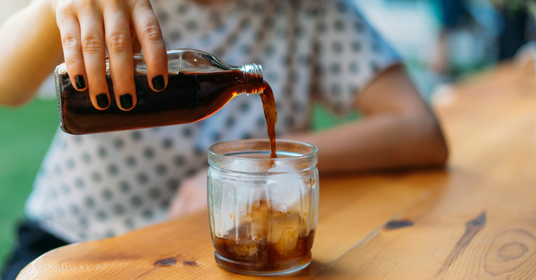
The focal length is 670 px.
range the spot at <278, 170> to the glass bottle near <164, 105> (centimeters)	10
distance camera to the glass jar (centimeters)	49
depth reading for the spot at <97, 69> (centimeters)	46
measured depth of the glass bottle (centimeters)	50
range to the spot at <167, 82> (centimeters)	48
the spot at <69, 44> range from camera (centimeters)	47
lens-to-spot at <278, 170> distance (centimeters)	50
